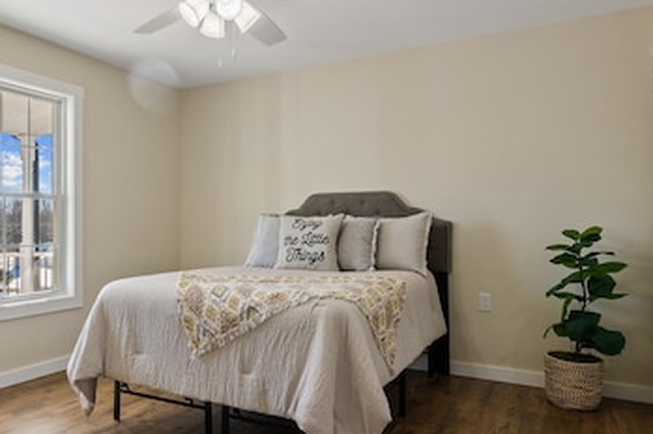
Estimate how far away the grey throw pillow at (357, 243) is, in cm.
351.8
